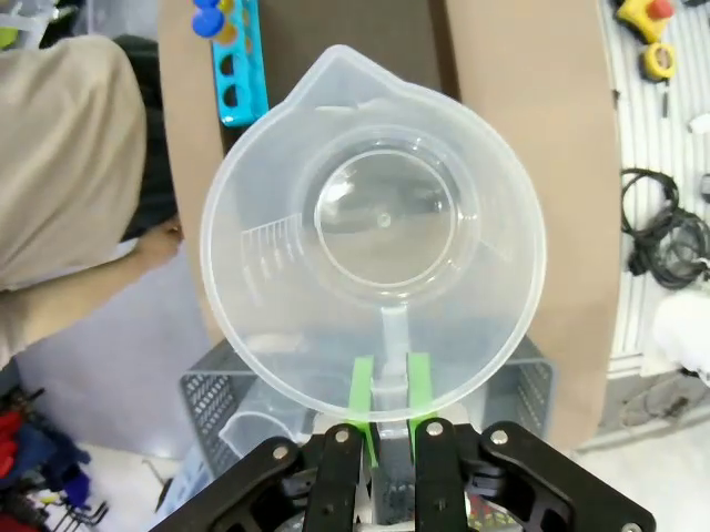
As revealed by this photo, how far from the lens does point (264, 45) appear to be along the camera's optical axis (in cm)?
44.0

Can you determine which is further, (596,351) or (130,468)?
(130,468)

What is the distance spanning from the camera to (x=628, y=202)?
0.575 meters

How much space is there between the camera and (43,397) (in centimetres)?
193.9

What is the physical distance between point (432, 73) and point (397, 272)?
34.6 centimetres

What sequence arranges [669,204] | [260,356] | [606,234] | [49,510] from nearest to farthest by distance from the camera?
[260,356]
[606,234]
[669,204]
[49,510]

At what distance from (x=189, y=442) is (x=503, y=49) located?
2108mm

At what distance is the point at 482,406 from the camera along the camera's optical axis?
48.9 cm

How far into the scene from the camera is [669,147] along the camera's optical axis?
0.537 metres

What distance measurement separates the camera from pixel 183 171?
50.0 centimetres

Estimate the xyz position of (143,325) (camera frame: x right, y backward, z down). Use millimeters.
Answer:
(-981, -1652, 242)

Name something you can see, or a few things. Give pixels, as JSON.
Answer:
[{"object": "clear measuring beaker", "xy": [373, 233]}]

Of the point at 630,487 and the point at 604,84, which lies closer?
the point at 604,84

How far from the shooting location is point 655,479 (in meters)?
1.202

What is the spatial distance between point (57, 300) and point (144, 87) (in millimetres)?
368

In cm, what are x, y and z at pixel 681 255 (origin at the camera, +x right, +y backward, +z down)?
(58.6, -56.4, -3.1)

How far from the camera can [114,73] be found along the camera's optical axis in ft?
1.465

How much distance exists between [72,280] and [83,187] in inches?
6.39
